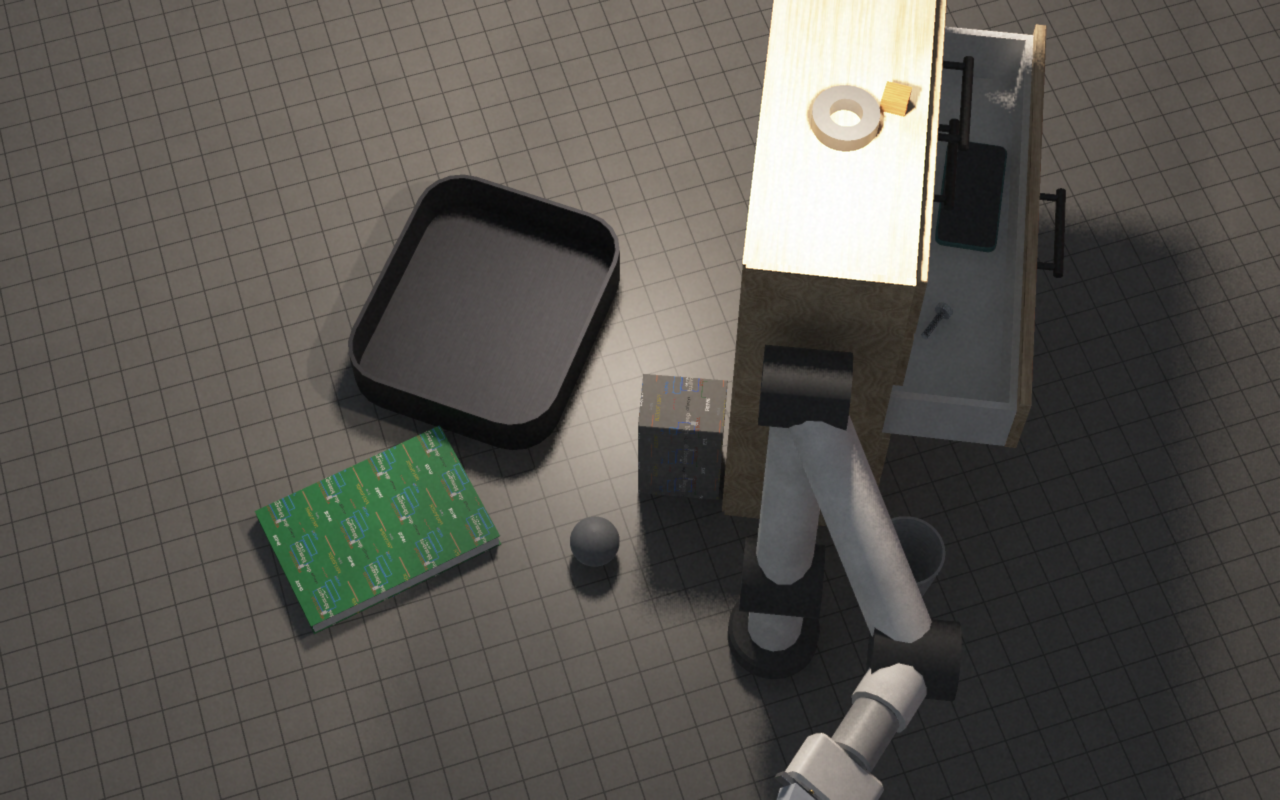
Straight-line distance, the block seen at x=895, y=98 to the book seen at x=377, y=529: 0.79 metres.
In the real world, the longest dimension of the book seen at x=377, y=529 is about 0.23 metres.
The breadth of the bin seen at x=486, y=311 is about 0.27 metres.
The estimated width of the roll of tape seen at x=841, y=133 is 0.06 metres.
